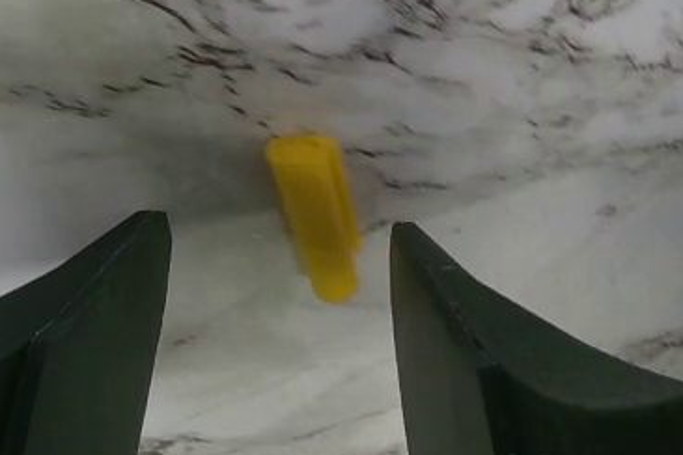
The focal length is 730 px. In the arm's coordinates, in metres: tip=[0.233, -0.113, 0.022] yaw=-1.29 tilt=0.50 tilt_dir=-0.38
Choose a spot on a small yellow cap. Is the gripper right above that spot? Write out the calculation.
Small yellow cap: pixel (306, 161)
Spot straight below the gripper: (256, 212)
Error right in the picture: about 0.010 m
Error up in the picture: about 0.015 m
Picture right, in the arm's axes = (cos(yaw), sin(yaw)) = (cos(-1.29), sin(-1.29)) = (0.277, -0.961)
Picture up, in the arm's axes = (-sin(yaw), cos(yaw)) = (0.961, 0.277)
Move = error right * picture right + error up * picture up = 0.010 * (0.277, -0.961) + 0.015 * (0.961, 0.277) = (0.017, -0.005) m
Target = tip + move = (0.233, -0.113) + (0.017, -0.005) = (0.250, -0.118) m
Length of the move = sqrt(0.017^2 + (-0.005)^2) = 0.018 m
Lined up (within 0.02 m)? 0.018 < 0.02, so yes
